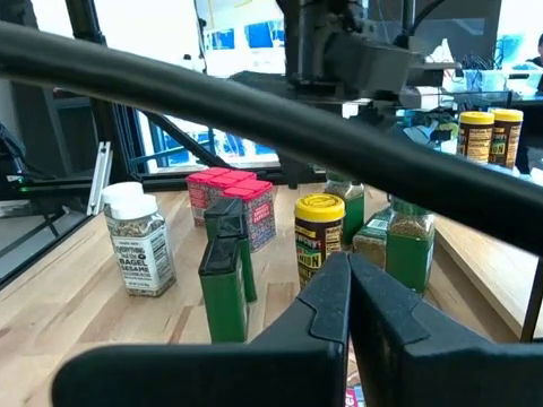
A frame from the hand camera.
Quick sanity check: the spot at pixel column 265, row 78 more than 40 centimeters out from the camera? no
Quick sanity check: the spot at pixel column 479, row 299 more than 78 centimeters out from the camera? no
Quick sanity check: the spot at pixel column 487, row 139 more than 70 centimeters out from the camera? no
Quick sanity check: the spot at pixel column 84, row 24 more than 100 centimeters out from the camera? no
Quick sanity check: the spot at pixel column 231, row 257 more than 50 centimeters out from the camera? no
Quick sanity check: the spot at pixel column 480, row 277 more than 20 centimeters out from the camera? yes
What's the z-distance of the spot at pixel column 339, row 230 from the camera in centimetres? Leave out the unit. 35.2
